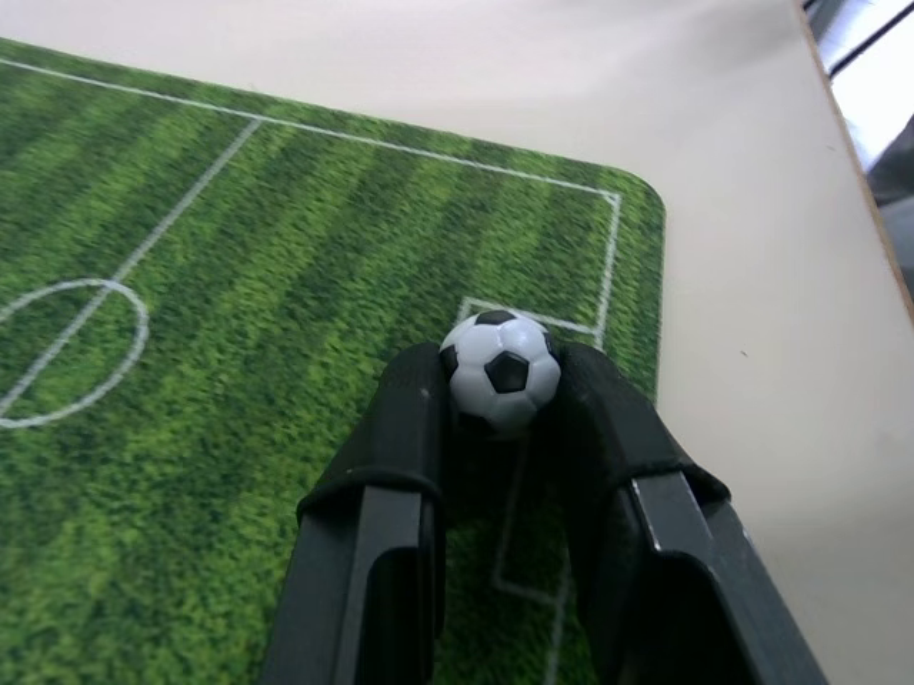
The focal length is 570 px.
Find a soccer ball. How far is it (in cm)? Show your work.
Position in the image: (496, 367)
Edges: (484, 311), (520, 432)
Size in pixels = sqrt((520 - 484)^2 + (432 - 311)^2) = 126 px
Real size ≈ 2.0 cm
Distance from the camera = focal length * real size / size in pixels = 570 * 2.0 / 126 = 9.0 cm
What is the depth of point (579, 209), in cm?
14.8
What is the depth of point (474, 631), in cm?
8.3
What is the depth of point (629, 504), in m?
0.062
